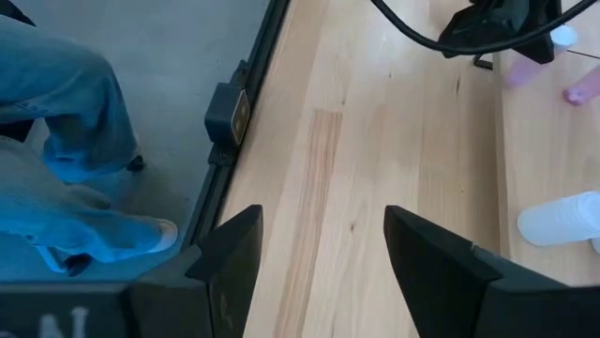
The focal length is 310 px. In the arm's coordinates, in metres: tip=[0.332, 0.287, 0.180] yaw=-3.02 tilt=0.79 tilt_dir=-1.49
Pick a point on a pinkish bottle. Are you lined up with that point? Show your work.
Pinkish bottle: pixel (526, 69)
Where the gripper would land if it went straight down: (299, 274)
Error right in the image ≈ 0.228 m
Error up in the image ≈ 0.194 m
Image right, in the arm's axes = (cos(yaw), sin(yaw)) = (cos(-3.02), sin(-3.02)) = (-0.993, -0.121)
Image up, in the arm's axes = (-sin(yaw), cos(yaw)) = (0.121, -0.993)
Move = error right × image right + error up × image up = 0.228 × (-0.993, -0.121) + 0.194 × (0.121, -0.993) = (-0.203, -0.220) m
Target = tip + move = (0.332, 0.287) + (-0.203, -0.220) = (0.129, 0.067) m
Distance to move = √((-0.203)² + (-0.220)²) = 0.299 m
Lined up (within 0.02 m)? 0.299 ≥ 0.02, so no
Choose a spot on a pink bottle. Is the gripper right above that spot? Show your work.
Pink bottle: pixel (582, 92)
Where the gripper would land if it went straight down: (299, 274)
Error right in the image ≈ 0.298 m
Error up in the image ≈ 0.180 m
Image right, in the arm's axes = (cos(yaw), sin(yaw)) = (cos(-3.02), sin(-3.02)) = (-0.993, -0.121)
Image up, in the arm's axes = (-sin(yaw), cos(yaw)) = (0.121, -0.993)
Move = error right × image right + error up × image up = 0.298 × (-0.993, -0.121) + 0.180 × (0.121, -0.993) = (-0.274, -0.215) m
Target = tip + move = (0.332, 0.287) + (-0.274, -0.215) = (0.058, 0.072) m
Distance to move = √((-0.274)² + (-0.215)²) = 0.348 m
Lined up (within 0.02 m)? 0.348 ≥ 0.02, so no
